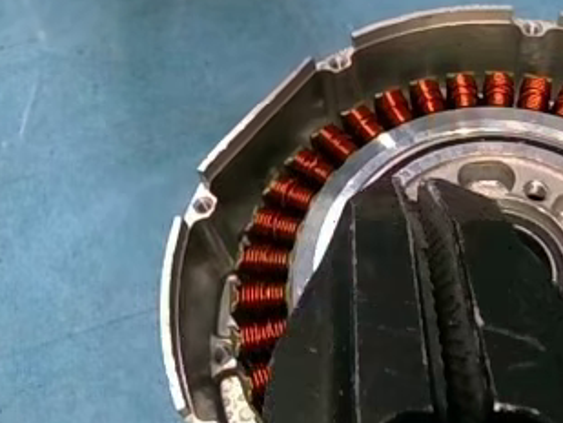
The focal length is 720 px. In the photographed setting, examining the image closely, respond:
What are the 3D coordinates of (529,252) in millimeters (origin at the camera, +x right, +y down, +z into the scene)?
(27, 4, 77)

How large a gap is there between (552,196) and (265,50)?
0.086 metres

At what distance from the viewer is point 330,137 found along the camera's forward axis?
0.395ft

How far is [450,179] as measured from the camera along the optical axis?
112mm

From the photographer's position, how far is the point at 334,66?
12.5 cm

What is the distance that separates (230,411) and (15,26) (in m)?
0.127

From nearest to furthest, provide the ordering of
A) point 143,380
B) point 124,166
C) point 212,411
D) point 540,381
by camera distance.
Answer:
point 540,381 → point 212,411 → point 143,380 → point 124,166

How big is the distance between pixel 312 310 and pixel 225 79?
107mm

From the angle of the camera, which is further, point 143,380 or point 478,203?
point 143,380

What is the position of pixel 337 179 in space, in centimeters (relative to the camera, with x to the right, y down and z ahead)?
(0.9, -0.5, 11.4)

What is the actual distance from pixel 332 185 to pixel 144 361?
5.2cm

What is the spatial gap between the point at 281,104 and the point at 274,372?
0.063 meters

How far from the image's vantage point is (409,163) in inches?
4.52

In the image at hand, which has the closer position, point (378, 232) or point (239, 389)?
point (378, 232)

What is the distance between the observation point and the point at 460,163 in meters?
0.114

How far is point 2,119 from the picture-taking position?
6.79 inches

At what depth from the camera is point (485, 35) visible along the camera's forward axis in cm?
12.3

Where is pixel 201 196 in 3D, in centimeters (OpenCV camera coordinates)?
(-1.2, -0.3, 11.5)

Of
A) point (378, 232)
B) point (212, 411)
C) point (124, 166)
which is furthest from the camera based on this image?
point (124, 166)

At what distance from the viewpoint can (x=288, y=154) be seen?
4.83 inches

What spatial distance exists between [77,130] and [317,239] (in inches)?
3.18

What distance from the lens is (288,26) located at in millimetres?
175
